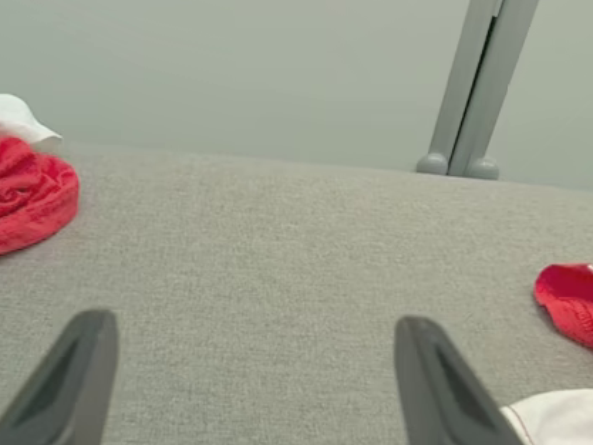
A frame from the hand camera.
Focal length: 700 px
depth at the point at (292, 53) (centimetres): 83
relative depth the point at (525, 7) wrt the point at (300, 444) (centimetres): 56
the point at (386, 10) range from camera (centimetres): 82
point-to-point distance the point at (525, 7)–the point at (178, 114) (centimetres): 41
camera depth of the point at (214, 205) (centimetres): 44
the point at (366, 404) depth from viewpoint (centimetres): 30
the point at (178, 114) observed depth (centimetres): 86
